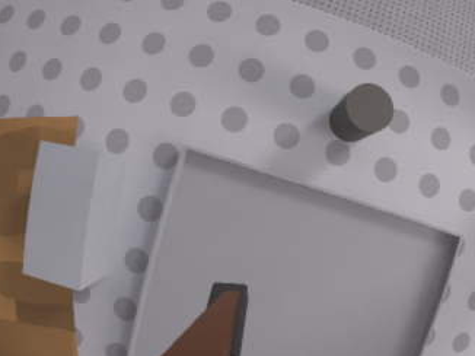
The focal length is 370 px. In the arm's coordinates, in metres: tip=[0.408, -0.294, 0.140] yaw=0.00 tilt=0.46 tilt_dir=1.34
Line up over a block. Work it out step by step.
Block: pixel (72, 215)
Where the gripper would land: (304, 242)
Gap right in the image ~ -0.130 m
Gap up in the image ~ 0.016 m
Image right, in the arm's axes = (cos(yaw), sin(yaw)) = (cos(0.00), sin(0.00)) = (1.000, 0.000)
Image up, in the arm's axes = (-sin(yaw), cos(yaw)) = (0.000, 1.000)
Move = gap right * image right + gap up * image up = -0.130 * (1.000, 0.000) + 0.016 * (0.000, 1.000) = (-0.130, 0.016) m
Target = tip + move = (0.408, -0.294) + (-0.130, 0.016) = (0.278, -0.278) m
Length of the move = sqrt((-0.130)**2 + 0.016**2) = 0.131 m
Lined up to begin with (within 0.02 m)? 0.131 >= 0.02, so no
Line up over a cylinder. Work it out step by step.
Cylinder: pixel (362, 113)
Where the gripper would land: (304, 242)
Gap right in the image ~ 0.024 m
Gap up in the image ~ 0.075 m
Image right, in the arm's axes = (cos(yaw), sin(yaw)) = (cos(0.00), sin(0.00)) = (1.000, 0.000)
Image up, in the arm's axes = (-sin(yaw), cos(yaw)) = (0.000, 1.000)
Move = gap right * image right + gap up * image up = 0.024 * (1.000, 0.000) + 0.075 * (0.000, 1.000) = (0.024, 0.075) m
Target = tip + move = (0.408, -0.294) + (0.024, 0.075) = (0.432, -0.219) m
Length of the move = sqrt(0.024**2 + 0.075**2) = 0.079 m
Lined up to begin with (within 0.02 m)? 0.079 >= 0.02, so no
